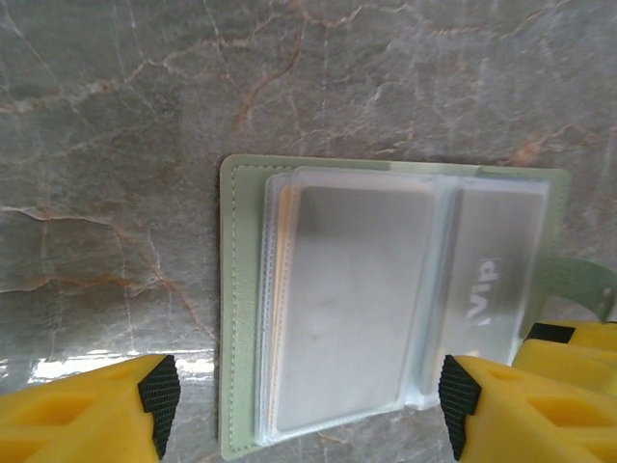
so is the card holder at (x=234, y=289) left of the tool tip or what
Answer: Yes
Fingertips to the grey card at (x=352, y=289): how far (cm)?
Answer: 4.7cm
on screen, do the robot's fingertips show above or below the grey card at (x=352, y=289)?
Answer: Below
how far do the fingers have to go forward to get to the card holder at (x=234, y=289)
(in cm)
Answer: 3.2cm
